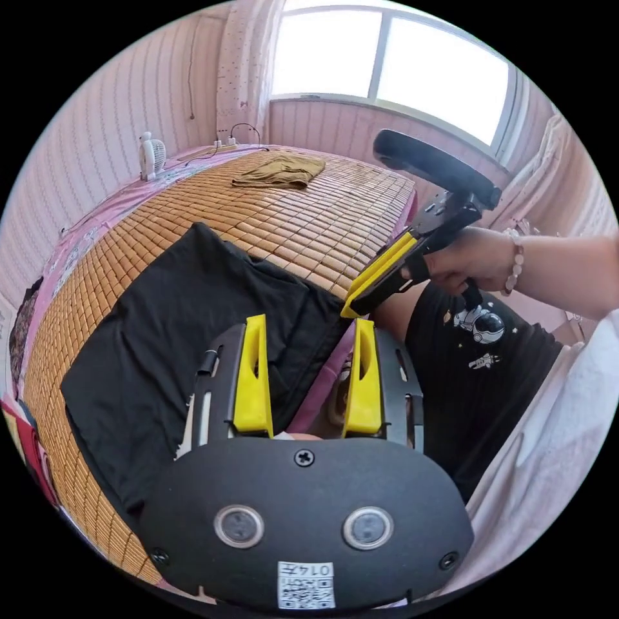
From the camera's viewpoint, the farther of the point at [155, 290] and the point at [311, 193] is the point at [311, 193].
From the camera's viewpoint, the farther of the point at [446, 338] and the point at [343, 211] is the point at [343, 211].
From the camera's viewpoint, the farther of the point at [278, 178] and the point at [162, 229] is the point at [278, 178].
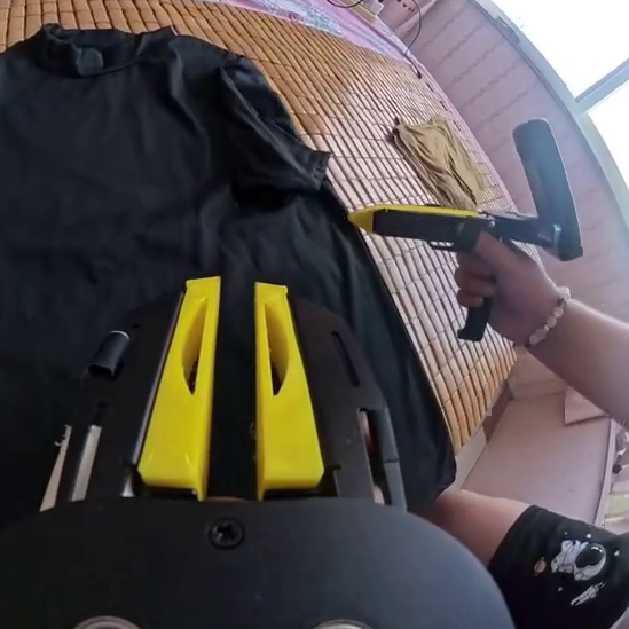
From the camera's viewpoint, the farther of the point at [237, 484] and the point at [358, 86] is the point at [358, 86].
From the camera's viewpoint, the farther of the point at [30, 108] and the point at [218, 97] is the point at [218, 97].
From the camera's viewpoint, the farther of the point at [352, 71] and the point at [237, 354] is the point at [352, 71].
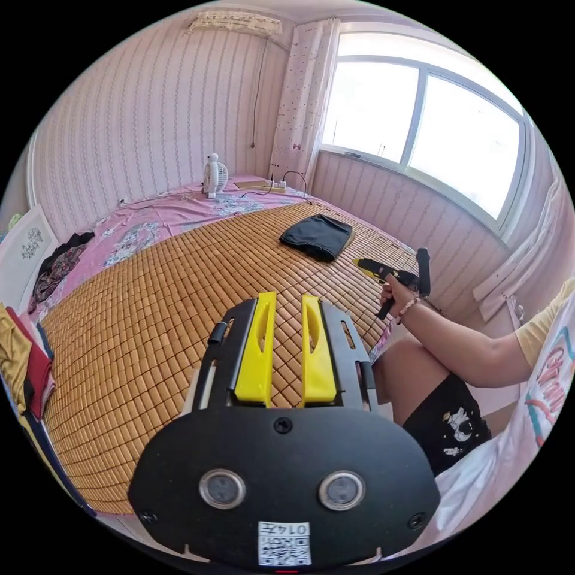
From the camera's viewpoint, the farther of the point at [382, 327] and the point at [277, 384] is the point at [382, 327].
From the camera's viewpoint, the farther of the point at [347, 234] and the point at [390, 223] is the point at [390, 223].
From the camera's viewpoint, the farther of the point at [198, 354] and the point at [233, 376] is the point at [198, 354].
